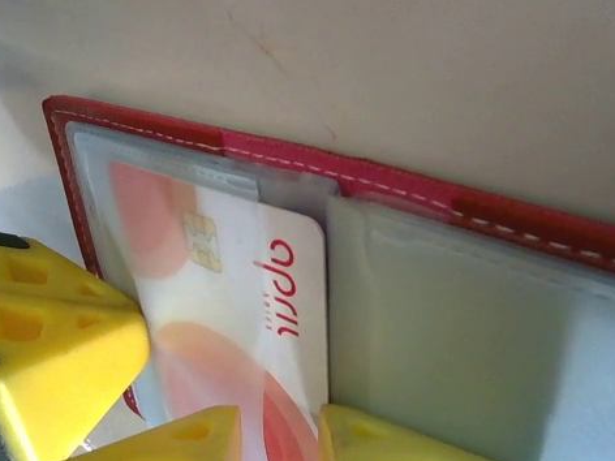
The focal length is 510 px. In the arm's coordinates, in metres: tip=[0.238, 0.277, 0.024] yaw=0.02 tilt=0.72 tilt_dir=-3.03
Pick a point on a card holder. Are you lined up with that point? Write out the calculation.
Card holder: pixel (543, 363)
Where the gripper would land if lowered vertically: (298, 414)
Offset right in the image ~ 0.035 m
Offset up in the image ~ 0.031 m
Image right, in the arm's axes = (cos(yaw), sin(yaw)) = (cos(0.02), sin(0.02)) = (1.000, 0.020)
Image up, in the arm's axes = (-sin(yaw), cos(yaw)) = (-0.020, 1.000)
Move = offset right * image right + offset up * image up = 0.035 * (1.000, 0.020) + 0.031 * (-0.020, 1.000) = (0.034, 0.032) m
New position = tip + move = (0.238, 0.277) + (0.034, 0.032) = (0.272, 0.309) m
Length of the move = sqrt(0.034**2 + 0.032**2) = 0.047 m
Lined up (within 0.02 m)? 0.047 >= 0.02, so no
